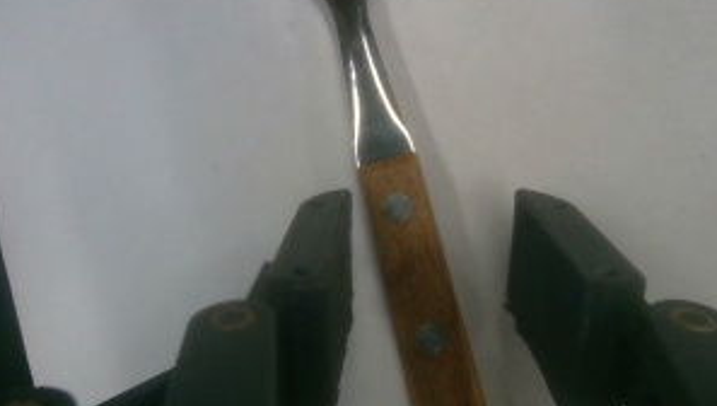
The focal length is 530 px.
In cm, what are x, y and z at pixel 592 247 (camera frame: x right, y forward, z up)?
(3.4, 7.5, -0.6)

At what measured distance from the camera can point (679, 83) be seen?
4.39 inches

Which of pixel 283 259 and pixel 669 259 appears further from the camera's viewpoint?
pixel 669 259

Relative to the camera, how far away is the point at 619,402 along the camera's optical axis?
0.071 meters

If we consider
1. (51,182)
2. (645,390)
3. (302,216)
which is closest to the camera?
(645,390)

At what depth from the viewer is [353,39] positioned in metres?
0.120

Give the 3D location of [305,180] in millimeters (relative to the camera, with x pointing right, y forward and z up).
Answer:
(-12, 124, 5)

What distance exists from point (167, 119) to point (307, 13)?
43mm

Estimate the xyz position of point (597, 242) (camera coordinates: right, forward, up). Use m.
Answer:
(0.036, 0.076, -0.006)

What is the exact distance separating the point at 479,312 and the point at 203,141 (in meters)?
0.076

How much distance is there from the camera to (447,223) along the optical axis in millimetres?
117

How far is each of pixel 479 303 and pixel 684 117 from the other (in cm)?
6.1

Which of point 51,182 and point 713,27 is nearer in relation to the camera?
point 713,27

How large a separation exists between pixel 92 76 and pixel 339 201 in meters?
0.075

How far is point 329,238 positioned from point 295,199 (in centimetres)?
4.4

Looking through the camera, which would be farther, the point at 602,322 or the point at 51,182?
the point at 51,182

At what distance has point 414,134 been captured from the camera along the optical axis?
120 mm

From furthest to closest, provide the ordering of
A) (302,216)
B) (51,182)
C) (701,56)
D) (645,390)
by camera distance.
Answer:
(51,182) > (701,56) > (302,216) > (645,390)

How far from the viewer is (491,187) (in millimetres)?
117

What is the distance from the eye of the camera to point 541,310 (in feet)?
0.267

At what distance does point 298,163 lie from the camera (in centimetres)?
12.5

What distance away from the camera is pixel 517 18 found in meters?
0.119

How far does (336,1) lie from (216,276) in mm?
71
